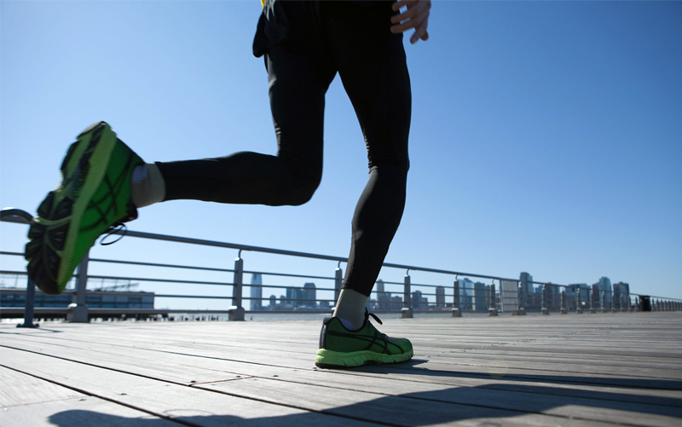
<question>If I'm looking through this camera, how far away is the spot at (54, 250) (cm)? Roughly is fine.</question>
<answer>around 90 cm</answer>
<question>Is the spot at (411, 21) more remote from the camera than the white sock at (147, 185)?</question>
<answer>yes</answer>
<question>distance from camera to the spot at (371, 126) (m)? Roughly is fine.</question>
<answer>around 1.27 m</answer>
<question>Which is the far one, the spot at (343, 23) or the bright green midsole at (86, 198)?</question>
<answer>the spot at (343, 23)</answer>
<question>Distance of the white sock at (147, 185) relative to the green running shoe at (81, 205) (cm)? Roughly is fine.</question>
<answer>around 11 cm</answer>
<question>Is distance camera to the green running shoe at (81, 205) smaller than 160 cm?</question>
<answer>yes</answer>
